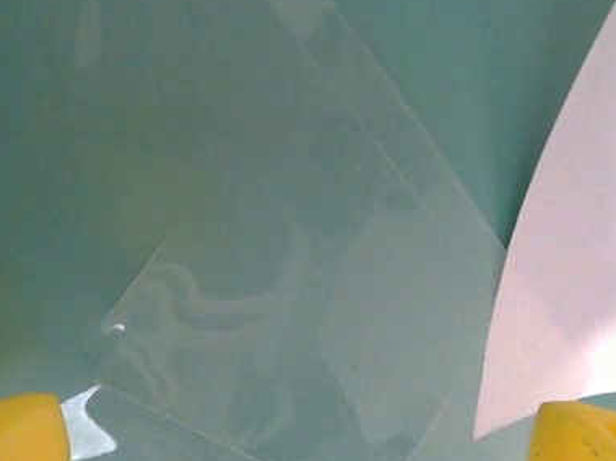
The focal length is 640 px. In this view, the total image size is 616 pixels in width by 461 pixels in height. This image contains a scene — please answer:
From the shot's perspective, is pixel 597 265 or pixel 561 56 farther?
pixel 597 265

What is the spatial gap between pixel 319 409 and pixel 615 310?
0.350 ft

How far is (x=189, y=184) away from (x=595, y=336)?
146mm

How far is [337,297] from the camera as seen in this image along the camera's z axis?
5.47 inches

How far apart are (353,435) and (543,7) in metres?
0.110

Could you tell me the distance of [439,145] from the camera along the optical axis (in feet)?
0.463

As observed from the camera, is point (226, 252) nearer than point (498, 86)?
Yes

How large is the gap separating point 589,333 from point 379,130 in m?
0.110

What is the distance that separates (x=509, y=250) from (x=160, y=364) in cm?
9.4

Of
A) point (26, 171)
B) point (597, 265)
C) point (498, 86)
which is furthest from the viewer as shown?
point (597, 265)

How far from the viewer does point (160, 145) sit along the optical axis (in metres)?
0.107

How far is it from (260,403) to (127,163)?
61mm

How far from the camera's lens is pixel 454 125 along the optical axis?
0.142 metres

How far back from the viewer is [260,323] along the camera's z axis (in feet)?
0.427

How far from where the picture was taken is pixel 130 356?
116mm

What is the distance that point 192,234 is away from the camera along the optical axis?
0.116 meters

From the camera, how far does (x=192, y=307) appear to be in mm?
120

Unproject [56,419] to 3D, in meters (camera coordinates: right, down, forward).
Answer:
(-0.036, 0.027, 0.090)

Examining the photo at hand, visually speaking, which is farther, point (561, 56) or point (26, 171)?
point (561, 56)

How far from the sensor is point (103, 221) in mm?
106

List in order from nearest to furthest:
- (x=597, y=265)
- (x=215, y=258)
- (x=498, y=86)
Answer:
(x=215, y=258) < (x=498, y=86) < (x=597, y=265)

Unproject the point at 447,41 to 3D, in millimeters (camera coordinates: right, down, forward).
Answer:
(29, -39, 133)

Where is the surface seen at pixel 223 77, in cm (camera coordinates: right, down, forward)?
(-1.5, -2.6, 11.0)
